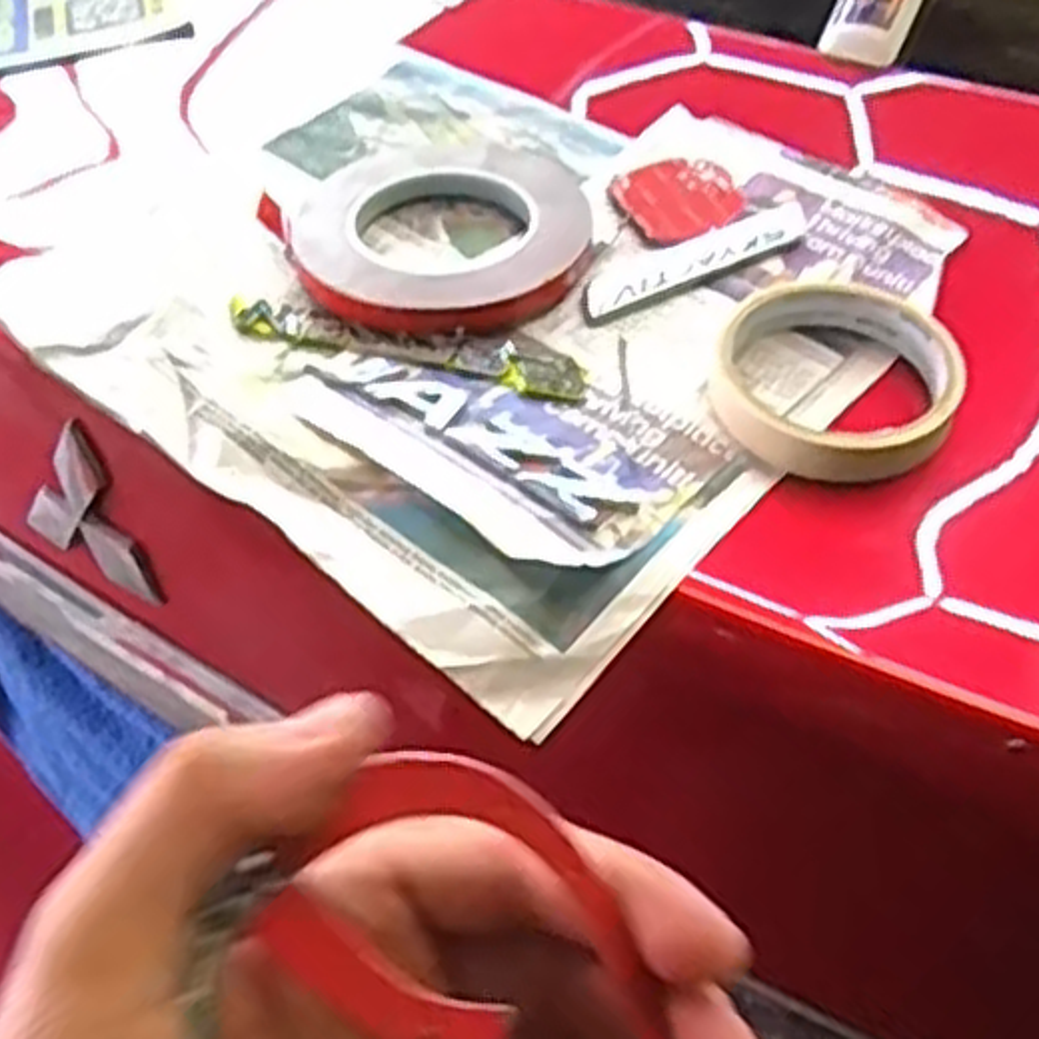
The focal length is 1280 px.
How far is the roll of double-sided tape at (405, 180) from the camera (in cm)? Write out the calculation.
Opposite edges: (280, 235), (594, 233)
Physical size ~ 13.3 cm
Size in pixels = sqrt((594 - 280)**2 + (235 - 233)**2) = 314 px
Depth = focal length * physical size / size in pixels = 1280 * 13.3 / 314 = 54.2 cm
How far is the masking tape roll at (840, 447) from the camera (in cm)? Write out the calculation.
Opposite edges: (706, 382), (967, 382)
Physical size ~ 9.5 cm
Size in pixels = 967 - 706 = 261 px
Depth = focal length * physical size / size in pixels = 1280 * 9.5 / 261 = 46.6 cm
